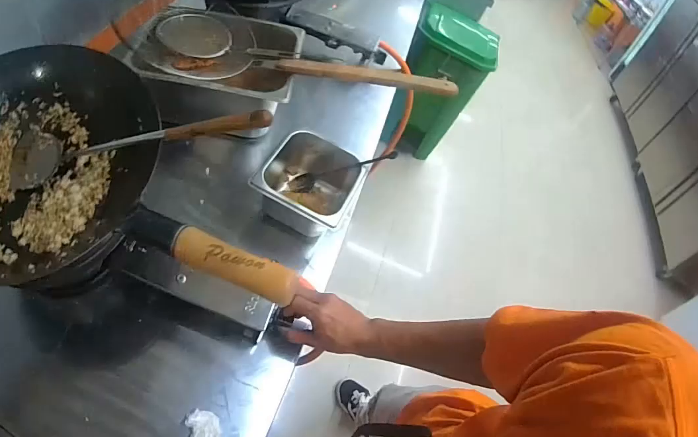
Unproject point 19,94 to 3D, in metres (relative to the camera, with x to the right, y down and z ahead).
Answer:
(-0.506, -0.195, 0.455)

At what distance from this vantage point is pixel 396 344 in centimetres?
50.3

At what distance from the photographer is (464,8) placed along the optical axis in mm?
1629

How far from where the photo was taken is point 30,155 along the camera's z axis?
1.505ft

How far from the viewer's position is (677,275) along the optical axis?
1.996m

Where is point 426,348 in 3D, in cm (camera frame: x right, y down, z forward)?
(9.5, 15.5, 46.4)

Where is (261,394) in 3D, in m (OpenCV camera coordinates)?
(-0.129, 0.270, 0.571)

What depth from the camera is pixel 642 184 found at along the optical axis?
2783 millimetres

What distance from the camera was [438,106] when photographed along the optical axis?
1.889 m

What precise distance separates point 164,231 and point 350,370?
44.82 inches

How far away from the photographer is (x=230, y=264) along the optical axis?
0.365m

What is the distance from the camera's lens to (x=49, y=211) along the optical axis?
17.38 inches

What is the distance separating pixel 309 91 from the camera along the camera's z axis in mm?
963
